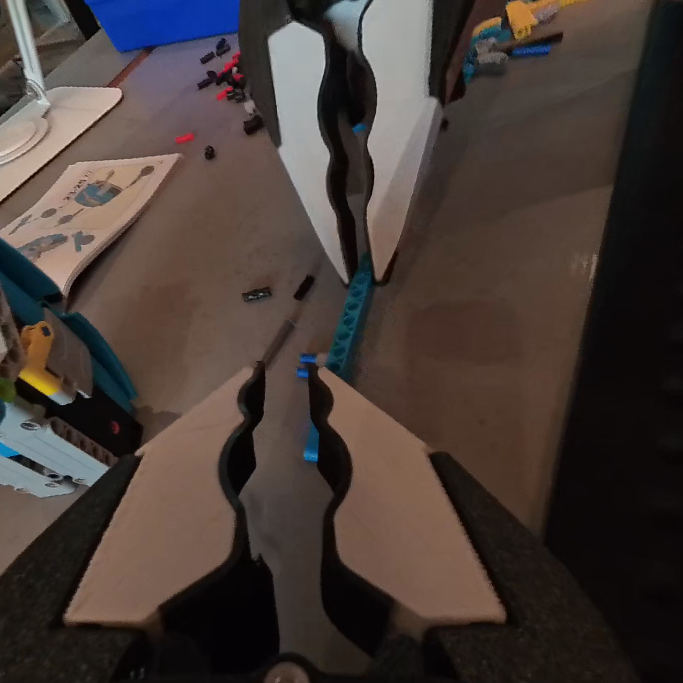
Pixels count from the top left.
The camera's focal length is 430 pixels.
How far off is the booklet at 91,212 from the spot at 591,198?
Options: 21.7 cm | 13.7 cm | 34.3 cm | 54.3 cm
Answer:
34.3 cm
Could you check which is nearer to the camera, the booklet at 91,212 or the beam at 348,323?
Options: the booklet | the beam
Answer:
the beam
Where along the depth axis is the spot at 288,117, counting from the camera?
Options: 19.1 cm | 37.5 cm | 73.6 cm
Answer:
19.1 cm
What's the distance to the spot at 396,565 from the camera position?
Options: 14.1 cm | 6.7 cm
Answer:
6.7 cm
